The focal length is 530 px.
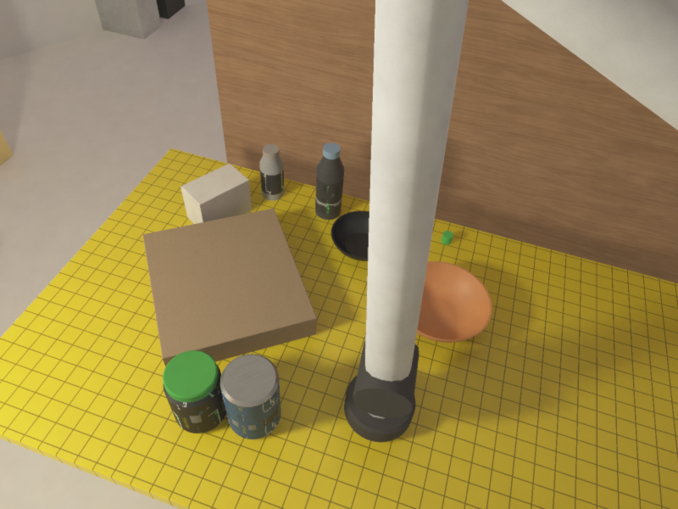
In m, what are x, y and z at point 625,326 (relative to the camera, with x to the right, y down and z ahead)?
(0.485, 0.121, 0.888)

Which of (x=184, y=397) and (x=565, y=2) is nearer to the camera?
(x=565, y=2)

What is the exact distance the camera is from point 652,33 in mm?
287

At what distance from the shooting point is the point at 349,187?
4.507 ft

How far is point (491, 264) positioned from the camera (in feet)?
3.159

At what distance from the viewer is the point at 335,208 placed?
994 mm

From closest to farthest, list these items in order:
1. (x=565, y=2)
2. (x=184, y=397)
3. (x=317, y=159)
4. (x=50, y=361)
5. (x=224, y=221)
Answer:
(x=565, y=2) → (x=184, y=397) → (x=50, y=361) → (x=224, y=221) → (x=317, y=159)

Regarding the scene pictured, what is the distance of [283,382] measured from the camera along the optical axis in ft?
2.570

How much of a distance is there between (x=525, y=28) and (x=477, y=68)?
11.3 centimetres

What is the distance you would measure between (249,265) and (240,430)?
271mm

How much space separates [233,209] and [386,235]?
1.892 feet

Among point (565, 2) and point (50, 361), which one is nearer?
point (565, 2)

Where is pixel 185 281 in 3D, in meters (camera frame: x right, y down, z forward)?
(-0.245, 0.043, 0.837)

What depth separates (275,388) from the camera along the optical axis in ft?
2.167

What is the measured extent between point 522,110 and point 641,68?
0.821 metres

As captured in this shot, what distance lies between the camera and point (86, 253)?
924 millimetres

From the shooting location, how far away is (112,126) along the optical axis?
7.251 ft

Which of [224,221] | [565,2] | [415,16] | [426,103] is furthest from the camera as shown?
[224,221]

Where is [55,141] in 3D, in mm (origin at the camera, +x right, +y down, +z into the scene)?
(-1148, -458, 2126)

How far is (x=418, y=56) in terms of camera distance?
332 millimetres

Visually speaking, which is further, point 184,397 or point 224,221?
point 224,221

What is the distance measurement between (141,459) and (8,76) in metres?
2.382

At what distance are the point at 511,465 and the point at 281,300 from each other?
405mm
